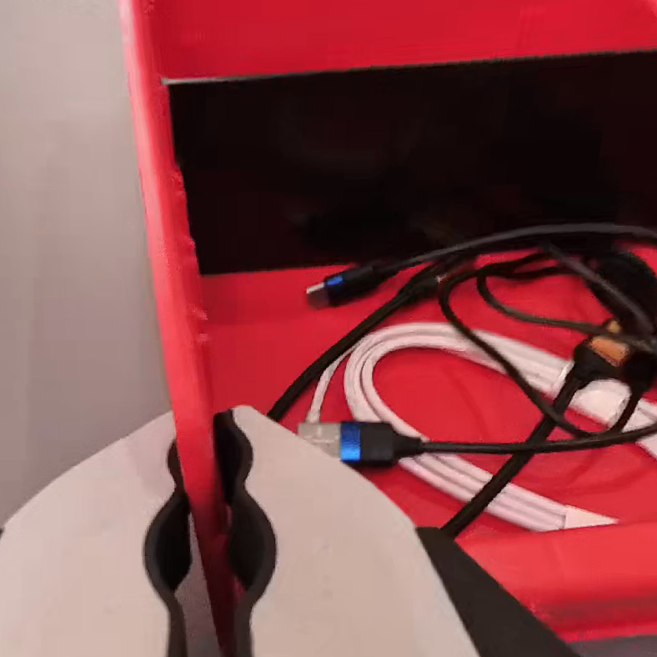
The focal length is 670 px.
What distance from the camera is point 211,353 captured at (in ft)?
0.751

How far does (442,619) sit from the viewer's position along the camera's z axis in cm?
7.8

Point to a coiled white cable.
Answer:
[458,340]

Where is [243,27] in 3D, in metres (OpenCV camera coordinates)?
(-0.042, -0.126, 0.327)

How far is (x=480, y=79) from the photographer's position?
8.78 inches

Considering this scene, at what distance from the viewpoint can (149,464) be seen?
0.336ft

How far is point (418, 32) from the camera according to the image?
0.349 m

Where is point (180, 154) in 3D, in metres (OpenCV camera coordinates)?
(-0.047, -0.050, 0.213)

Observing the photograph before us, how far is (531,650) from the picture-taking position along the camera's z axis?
0.075m

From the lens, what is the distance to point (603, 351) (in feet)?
0.765

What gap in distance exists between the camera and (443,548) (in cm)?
9.0

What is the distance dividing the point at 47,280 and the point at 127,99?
12.6cm

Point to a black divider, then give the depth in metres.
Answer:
(458, 154), 0.240 metres

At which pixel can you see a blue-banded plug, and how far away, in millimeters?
[354, 440], 194 millimeters
